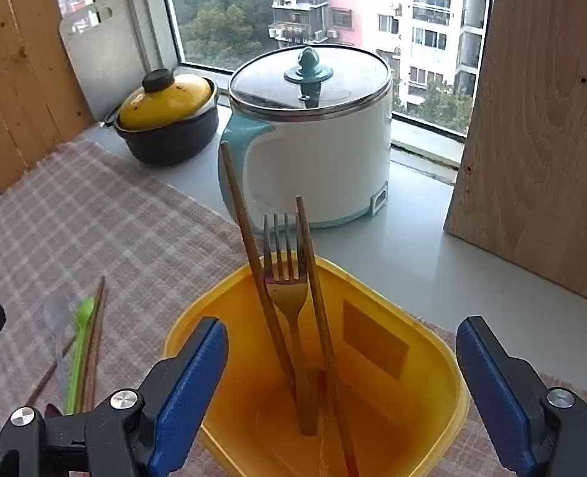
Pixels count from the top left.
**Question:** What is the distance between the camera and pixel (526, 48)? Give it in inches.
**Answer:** Depth: 9.4 in.

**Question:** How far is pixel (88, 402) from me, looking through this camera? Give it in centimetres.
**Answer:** I'd estimate 30.9 cm.

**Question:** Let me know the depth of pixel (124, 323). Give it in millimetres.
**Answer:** 371 mm or so.

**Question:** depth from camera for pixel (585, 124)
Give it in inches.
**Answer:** Looks like 9.3 in.

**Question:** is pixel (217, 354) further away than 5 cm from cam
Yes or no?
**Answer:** yes

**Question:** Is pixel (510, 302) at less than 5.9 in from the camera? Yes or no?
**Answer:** no

